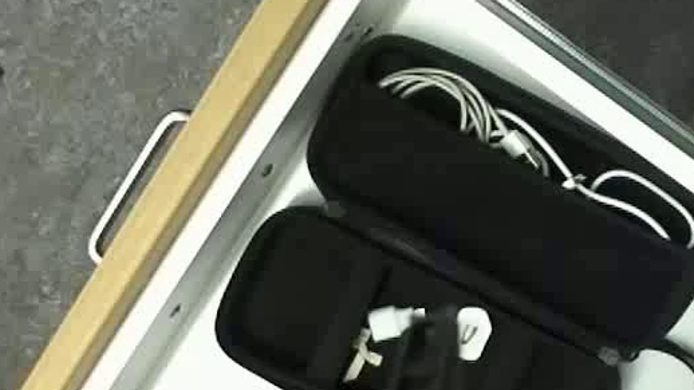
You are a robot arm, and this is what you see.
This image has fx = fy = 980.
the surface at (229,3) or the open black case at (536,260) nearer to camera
The open black case at (536,260) is closest.
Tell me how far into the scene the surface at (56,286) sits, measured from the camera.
148.5 cm.
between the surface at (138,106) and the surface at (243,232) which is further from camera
It's the surface at (138,106).
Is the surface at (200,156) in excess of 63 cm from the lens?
no
